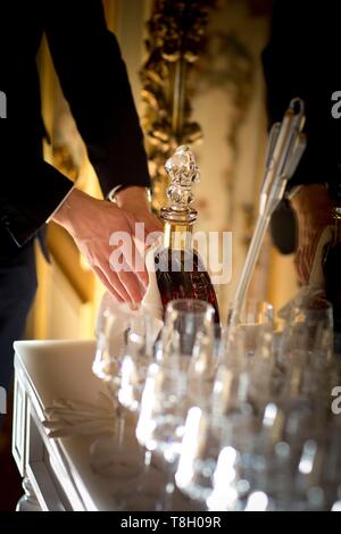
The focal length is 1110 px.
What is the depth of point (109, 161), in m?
1.872
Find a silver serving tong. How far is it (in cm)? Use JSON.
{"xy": [272, 189], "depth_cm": 123.2}
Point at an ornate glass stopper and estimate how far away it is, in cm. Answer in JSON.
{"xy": [181, 186], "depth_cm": 142.0}
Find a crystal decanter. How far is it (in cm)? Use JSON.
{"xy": [180, 239], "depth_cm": 140.6}
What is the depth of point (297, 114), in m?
1.213
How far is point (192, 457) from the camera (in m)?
1.168
